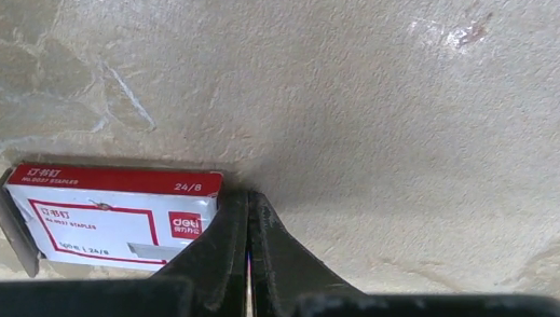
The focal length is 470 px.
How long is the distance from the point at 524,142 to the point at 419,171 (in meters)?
0.028

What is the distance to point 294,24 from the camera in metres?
0.110

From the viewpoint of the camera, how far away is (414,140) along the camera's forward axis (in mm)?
129

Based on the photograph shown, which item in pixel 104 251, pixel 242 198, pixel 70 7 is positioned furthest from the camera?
pixel 104 251

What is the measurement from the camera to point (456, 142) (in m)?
0.128

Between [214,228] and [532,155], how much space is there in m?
0.087

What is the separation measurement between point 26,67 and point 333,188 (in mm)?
95

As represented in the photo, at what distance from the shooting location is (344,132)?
13.0 cm

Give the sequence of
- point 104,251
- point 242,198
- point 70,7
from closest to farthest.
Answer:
point 70,7, point 242,198, point 104,251

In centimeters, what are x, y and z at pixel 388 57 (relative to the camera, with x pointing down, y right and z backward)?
(-2.4, 2.6, -11.4)

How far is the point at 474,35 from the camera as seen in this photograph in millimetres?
108

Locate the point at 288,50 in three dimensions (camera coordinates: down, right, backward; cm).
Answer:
(-2.7, 0.2, -11.5)

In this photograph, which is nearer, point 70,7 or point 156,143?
point 70,7

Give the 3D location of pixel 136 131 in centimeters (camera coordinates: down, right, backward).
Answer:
(-0.8, -4.3, -13.6)

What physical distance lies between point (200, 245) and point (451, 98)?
2.83 inches

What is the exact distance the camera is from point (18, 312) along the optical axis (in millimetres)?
32

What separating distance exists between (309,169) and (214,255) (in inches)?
2.15

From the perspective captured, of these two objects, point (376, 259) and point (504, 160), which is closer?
point (504, 160)

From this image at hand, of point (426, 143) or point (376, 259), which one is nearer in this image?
point (426, 143)

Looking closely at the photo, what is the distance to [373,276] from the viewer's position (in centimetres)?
17.0

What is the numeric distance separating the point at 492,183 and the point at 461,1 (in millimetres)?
57

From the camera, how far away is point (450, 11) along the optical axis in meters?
0.105

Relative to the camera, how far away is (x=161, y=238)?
0.146m
